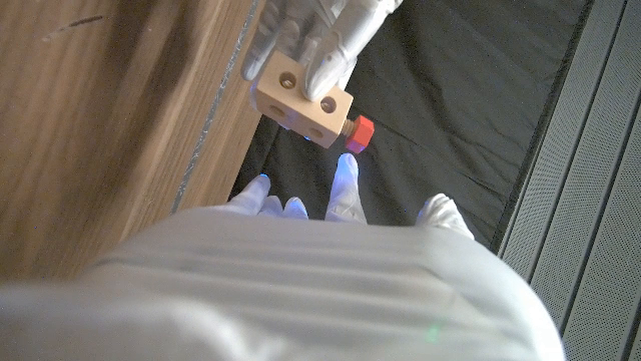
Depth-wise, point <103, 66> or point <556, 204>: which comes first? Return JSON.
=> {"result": "point <103, 66>"}
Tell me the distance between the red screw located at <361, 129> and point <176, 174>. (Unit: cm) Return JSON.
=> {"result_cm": 26.2}
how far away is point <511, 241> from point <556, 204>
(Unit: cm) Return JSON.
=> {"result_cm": 33.6}
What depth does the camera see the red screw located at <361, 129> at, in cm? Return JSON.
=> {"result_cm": 18.0}
